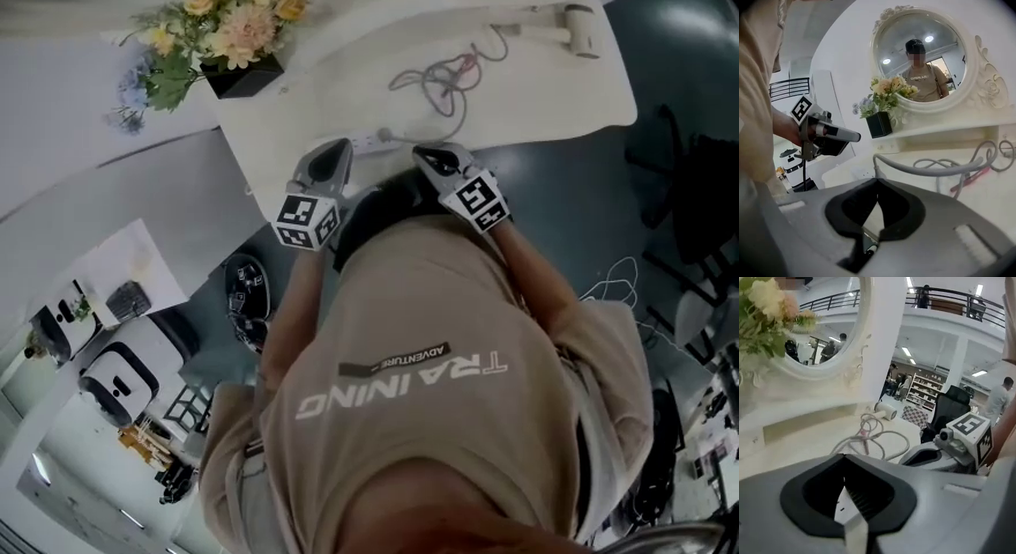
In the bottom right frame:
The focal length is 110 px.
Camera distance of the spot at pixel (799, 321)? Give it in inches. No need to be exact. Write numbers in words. Five inches.
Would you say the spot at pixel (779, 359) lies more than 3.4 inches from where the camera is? Yes.
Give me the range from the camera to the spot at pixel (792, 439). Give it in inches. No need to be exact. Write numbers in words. Ten inches.
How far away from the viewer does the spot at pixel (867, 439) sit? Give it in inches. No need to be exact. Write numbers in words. Fifteen inches.
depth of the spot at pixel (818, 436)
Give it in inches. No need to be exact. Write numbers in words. Twelve inches.
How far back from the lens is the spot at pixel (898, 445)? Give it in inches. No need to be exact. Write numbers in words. Eighteen inches.
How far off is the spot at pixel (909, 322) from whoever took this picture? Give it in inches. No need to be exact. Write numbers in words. One hundred inches.
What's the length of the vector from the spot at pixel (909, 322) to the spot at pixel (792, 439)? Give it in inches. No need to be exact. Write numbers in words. One hundred forty-four inches.
